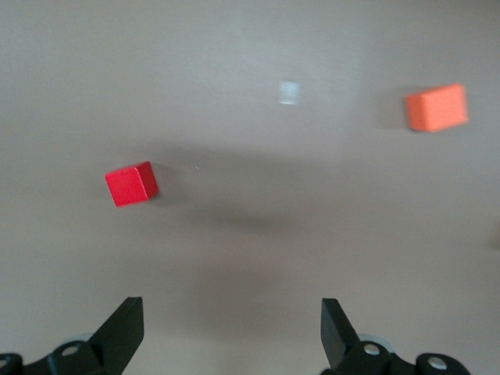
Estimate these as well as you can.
Teleop check: in the wrist view, should I jog up or down to line up with the orange cube at (436, 109), and how far?
Answer: up by 14.6 cm
For the TCP to reach the red block at (130, 183), what translation is needed in the TCP frame?
Answer: left by 15.7 cm, up by 5.0 cm and forward by 25.5 cm
gripper to the orange cube at (436, 109): go left or go right?
Answer: right
